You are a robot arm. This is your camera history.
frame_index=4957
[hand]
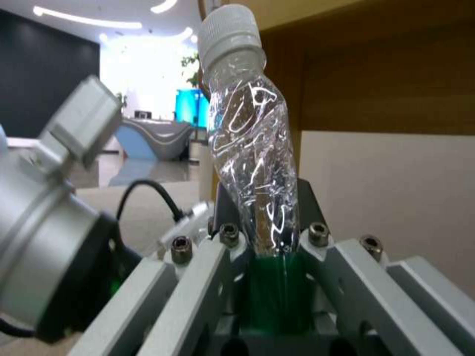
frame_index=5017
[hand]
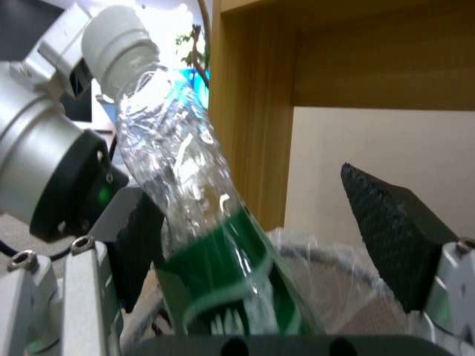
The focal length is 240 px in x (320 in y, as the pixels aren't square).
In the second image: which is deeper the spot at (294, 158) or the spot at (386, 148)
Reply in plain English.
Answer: Comparing the spot at (386, 148) and the spot at (294, 158), the more distant object is the spot at (294, 158).
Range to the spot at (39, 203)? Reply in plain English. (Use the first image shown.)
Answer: The camera is separated from the spot at (39, 203) by 12.9 cm.
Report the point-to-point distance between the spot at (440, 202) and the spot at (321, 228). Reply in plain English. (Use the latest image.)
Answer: A straight line from the spot at (440, 202) to the spot at (321, 228) would be 40.4 cm long.
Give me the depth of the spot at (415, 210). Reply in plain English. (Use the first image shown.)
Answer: Judging by eye, the spot at (415, 210) is 78.4 cm from the camera.
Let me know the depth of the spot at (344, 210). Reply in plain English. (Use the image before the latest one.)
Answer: Measured from the camera, the spot at (344, 210) is 93.0 cm away.
